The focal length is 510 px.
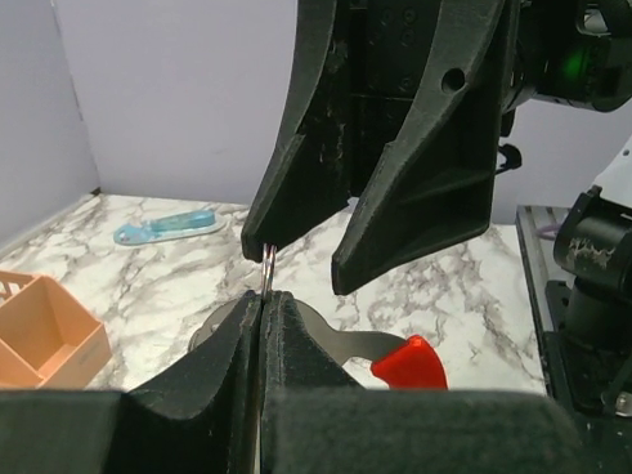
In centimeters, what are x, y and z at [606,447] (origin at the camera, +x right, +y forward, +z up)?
(22.8, 40.2, -16.5)

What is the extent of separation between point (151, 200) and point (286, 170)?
730 mm

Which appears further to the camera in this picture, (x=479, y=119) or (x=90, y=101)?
(x=90, y=101)

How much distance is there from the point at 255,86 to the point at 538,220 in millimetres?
465

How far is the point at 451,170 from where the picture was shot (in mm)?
193

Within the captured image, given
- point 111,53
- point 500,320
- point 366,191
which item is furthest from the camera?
point 111,53

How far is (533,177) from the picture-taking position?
754 millimetres

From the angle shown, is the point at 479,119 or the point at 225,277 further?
the point at 225,277

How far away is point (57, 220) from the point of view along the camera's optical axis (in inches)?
31.61

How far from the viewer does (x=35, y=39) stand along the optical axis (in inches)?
30.09

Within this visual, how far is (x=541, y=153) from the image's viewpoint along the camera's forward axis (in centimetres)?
73.5

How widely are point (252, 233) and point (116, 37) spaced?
29.75 inches

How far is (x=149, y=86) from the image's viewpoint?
825mm

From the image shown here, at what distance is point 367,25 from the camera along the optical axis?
8.25 inches

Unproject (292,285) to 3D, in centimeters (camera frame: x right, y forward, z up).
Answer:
(-2.9, 61.7, -5.9)

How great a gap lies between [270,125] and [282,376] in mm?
748

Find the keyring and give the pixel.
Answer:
(267, 265)

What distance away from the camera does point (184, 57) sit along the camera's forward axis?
2.582 ft
